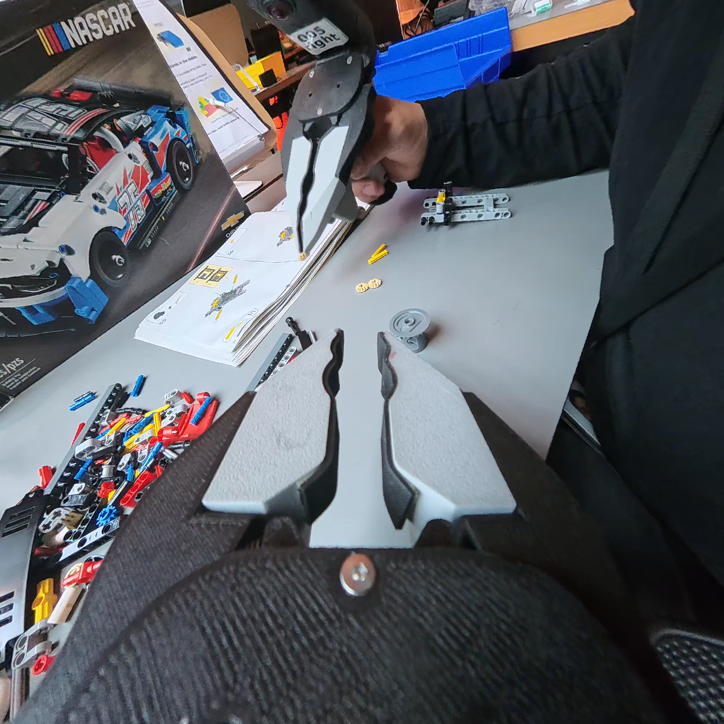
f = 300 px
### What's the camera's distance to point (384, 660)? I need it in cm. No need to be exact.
4 centimeters

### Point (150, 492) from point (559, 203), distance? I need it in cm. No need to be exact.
37 centimeters

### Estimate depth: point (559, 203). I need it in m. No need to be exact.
0.29 meters

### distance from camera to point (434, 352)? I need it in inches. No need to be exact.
9 inches

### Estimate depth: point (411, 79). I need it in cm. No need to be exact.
50 centimeters

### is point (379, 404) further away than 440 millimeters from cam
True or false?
False

